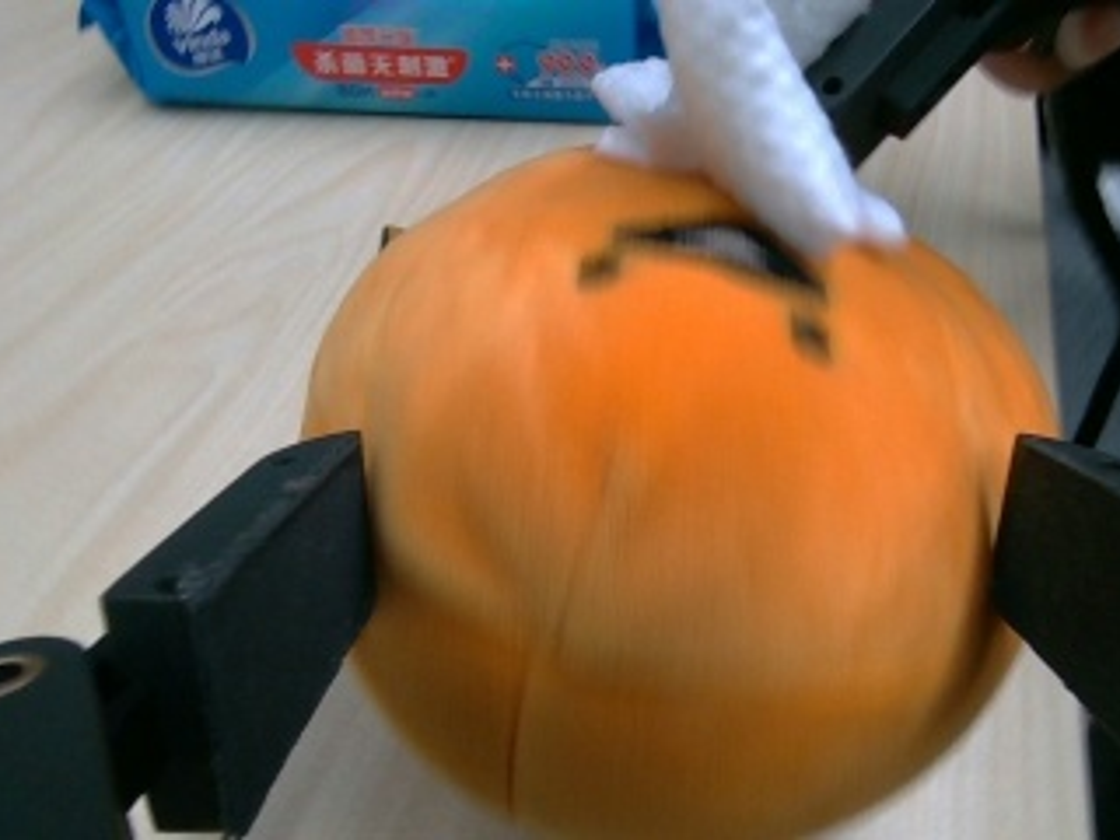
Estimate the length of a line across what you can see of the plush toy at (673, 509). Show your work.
True span ≈ 7.4 cm
Opposite edges: (367, 459), (989, 561)
Span in pixels = √((989 − 367)² + (561 − 459)²) = 630 px
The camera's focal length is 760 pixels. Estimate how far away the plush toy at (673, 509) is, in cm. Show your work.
Distance from the camera = focal length × true span / span in pixels = 760 × 7.4 / 630 = 8.9 cm
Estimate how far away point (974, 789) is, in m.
0.15
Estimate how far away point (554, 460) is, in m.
0.09
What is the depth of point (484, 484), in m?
0.08
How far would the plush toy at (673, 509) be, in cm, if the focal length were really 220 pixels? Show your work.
Distance from the camera = focal length × true span / span in pixels = 220 × 7.4 / 630 = 2.6 cm
